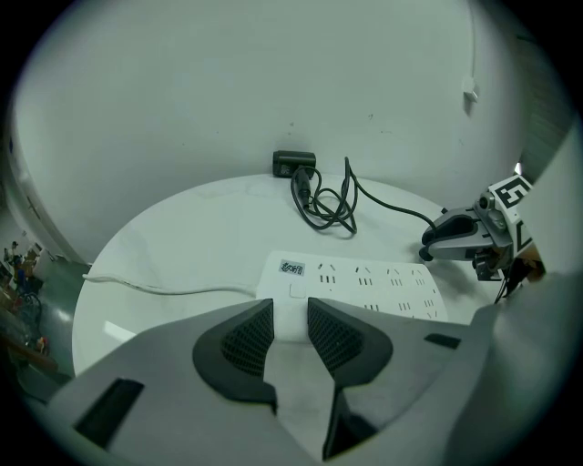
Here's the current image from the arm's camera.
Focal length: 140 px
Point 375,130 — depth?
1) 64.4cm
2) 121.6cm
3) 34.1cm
3
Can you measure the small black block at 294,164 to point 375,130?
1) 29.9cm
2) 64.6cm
1
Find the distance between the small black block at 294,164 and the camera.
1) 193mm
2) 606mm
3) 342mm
3
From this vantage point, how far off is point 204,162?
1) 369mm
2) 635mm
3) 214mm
1
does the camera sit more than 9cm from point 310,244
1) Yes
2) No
1
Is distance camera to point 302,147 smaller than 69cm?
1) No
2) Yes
2
